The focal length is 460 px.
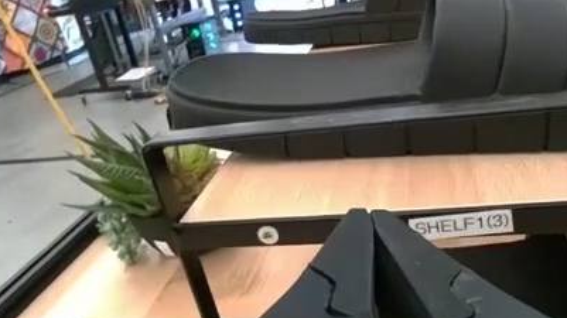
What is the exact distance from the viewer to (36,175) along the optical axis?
2.98 metres

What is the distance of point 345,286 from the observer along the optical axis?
0.07m

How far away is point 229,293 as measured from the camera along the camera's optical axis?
1.197 feet

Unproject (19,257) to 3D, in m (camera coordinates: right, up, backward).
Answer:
(-1.148, -0.431, -2.123)

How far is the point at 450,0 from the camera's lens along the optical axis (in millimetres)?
168

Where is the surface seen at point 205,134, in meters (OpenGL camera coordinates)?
(-0.032, 0.010, -0.194)

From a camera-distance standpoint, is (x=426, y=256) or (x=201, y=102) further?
(x=201, y=102)

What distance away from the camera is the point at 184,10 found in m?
4.88

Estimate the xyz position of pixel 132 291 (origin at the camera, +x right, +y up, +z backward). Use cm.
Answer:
(-12.4, -11.0, -39.5)

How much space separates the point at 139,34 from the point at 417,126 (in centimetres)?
481.0

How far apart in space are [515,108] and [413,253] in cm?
10.5

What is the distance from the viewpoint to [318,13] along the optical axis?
1.334 feet

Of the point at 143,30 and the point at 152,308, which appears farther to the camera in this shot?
the point at 143,30

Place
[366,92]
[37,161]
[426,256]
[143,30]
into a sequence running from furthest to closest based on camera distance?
[143,30] > [37,161] > [366,92] > [426,256]

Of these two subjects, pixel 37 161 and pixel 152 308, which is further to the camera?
pixel 37 161

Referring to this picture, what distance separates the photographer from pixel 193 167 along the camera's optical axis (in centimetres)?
35.9

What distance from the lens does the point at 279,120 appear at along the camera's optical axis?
0.607 feet

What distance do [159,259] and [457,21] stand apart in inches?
13.68

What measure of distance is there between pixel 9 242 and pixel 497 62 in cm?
255.0

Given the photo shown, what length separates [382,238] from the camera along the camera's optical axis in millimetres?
86

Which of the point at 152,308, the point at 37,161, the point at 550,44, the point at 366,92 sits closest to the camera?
the point at 550,44

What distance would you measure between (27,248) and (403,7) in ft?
7.46

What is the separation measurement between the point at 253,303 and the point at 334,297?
300 millimetres
